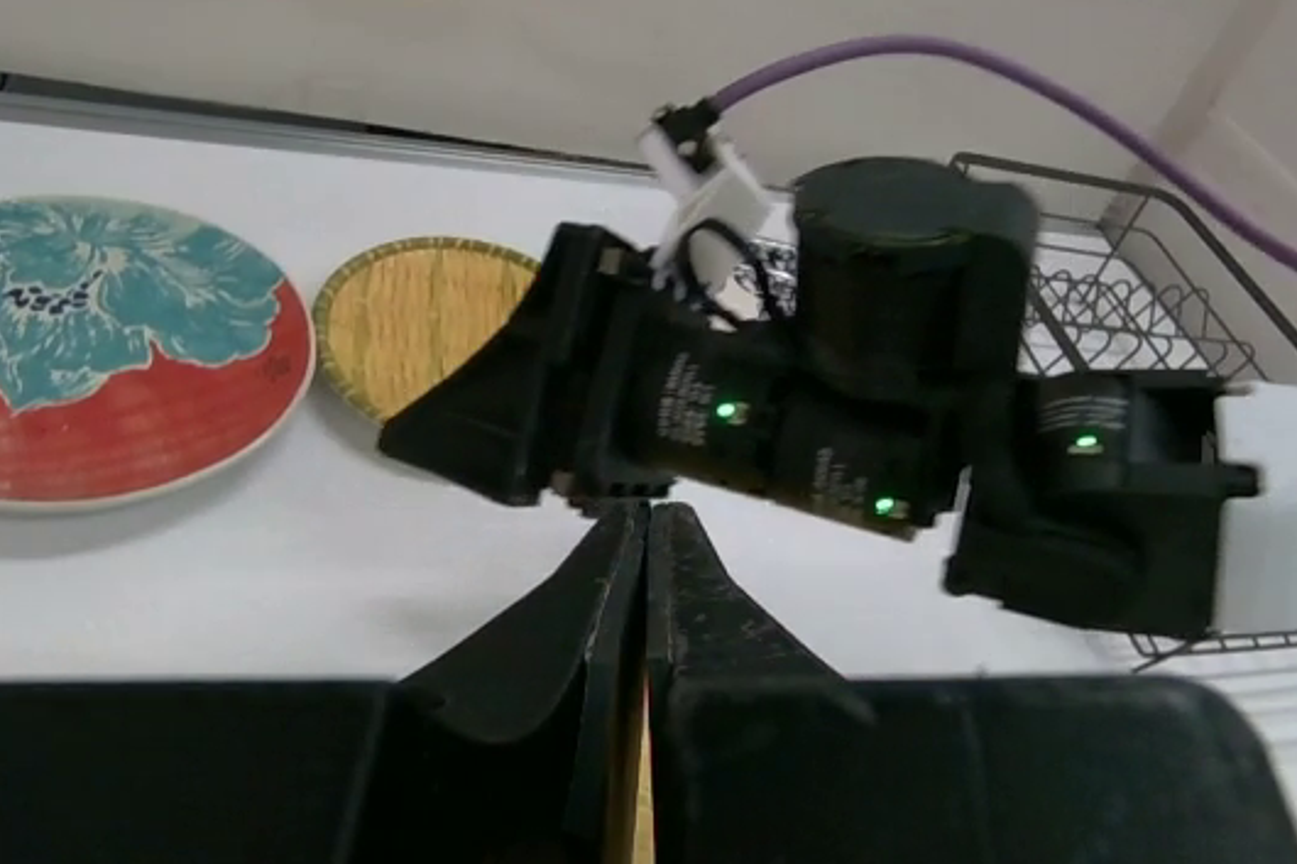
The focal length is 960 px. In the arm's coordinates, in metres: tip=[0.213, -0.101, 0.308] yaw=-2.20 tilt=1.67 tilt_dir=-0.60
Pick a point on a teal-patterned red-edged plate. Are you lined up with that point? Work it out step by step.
Teal-patterned red-edged plate: pixel (99, 351)
Going straight down, the gripper lands: below the image
Gap right in the image ≈ -0.216 m
Gap up in the image ≈ 0.271 m
Image right, in the arm's axes = (cos(yaw), sin(yaw)) = (cos(-2.20), sin(-2.20)) = (-0.589, -0.808)
Image up, in the arm's axes = (-sin(yaw), cos(yaw)) = (0.808, -0.589)
Move = gap right × image right + gap up × image up = -0.216 × (-0.589, -0.808) + 0.271 × (0.808, -0.589) = (0.346, 0.015) m
Target = tip + move = (0.213, -0.101) + (0.346, 0.015) = (0.559, -0.086) m
Distance to move = √(0.346² + 0.015²) = 0.346 m
Lined up (within 0.02 m)? 0.346 ≥ 0.02, so no
